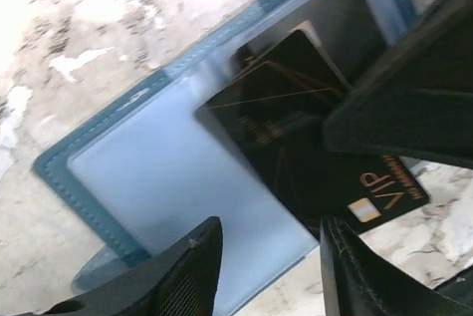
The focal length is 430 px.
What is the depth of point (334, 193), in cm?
17.5
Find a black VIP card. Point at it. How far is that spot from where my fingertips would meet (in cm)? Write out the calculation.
Where the fingertips would meet: at (270, 226), depth ≈ 14.9 cm
Black VIP card: at (362, 188), depth ≈ 17.2 cm
Forward = object depth - fingertip depth = 17.2 - 14.9 = 2.3 cm
Right of the fingertips ≈ 3.5 cm
Down from the fingertips ≈ -1.2 cm
Straight-line distance = √(forward² + right² + down²) = √(2.3² + 3.5² + (-1.2)²) = 4.4 cm
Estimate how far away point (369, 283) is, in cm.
8.7
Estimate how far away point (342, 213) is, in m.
0.179
